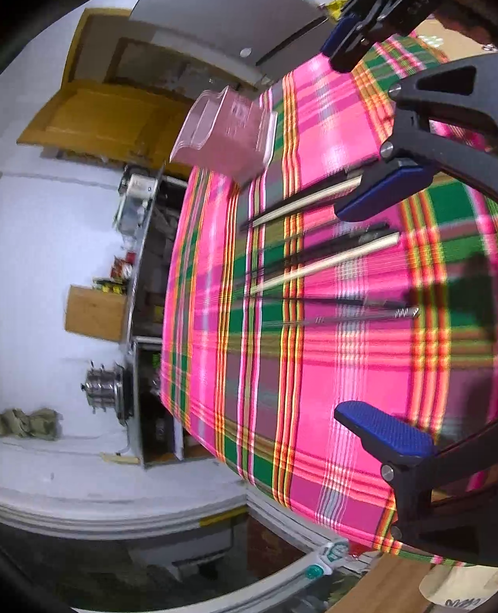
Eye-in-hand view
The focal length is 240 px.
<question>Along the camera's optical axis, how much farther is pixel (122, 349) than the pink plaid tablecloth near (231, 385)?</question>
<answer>by 105.7 cm</answer>
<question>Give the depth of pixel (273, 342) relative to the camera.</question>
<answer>Approximately 27.4 cm.</answer>
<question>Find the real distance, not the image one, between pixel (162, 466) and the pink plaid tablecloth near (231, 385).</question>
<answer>Somewhere around 124.0 cm.</answer>
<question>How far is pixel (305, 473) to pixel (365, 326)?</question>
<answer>Roughly 16.6 cm in a straight line.</answer>
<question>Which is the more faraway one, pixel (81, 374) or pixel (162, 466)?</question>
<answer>Pixel (81, 374) is deeper.</answer>
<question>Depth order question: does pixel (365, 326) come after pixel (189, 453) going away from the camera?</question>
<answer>No.</answer>
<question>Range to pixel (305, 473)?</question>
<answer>Roughly 20.3 cm.</answer>
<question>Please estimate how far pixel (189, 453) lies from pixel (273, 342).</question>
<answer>Estimated: 142.1 cm.</answer>
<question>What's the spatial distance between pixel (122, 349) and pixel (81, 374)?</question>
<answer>approx 40.7 cm</answer>
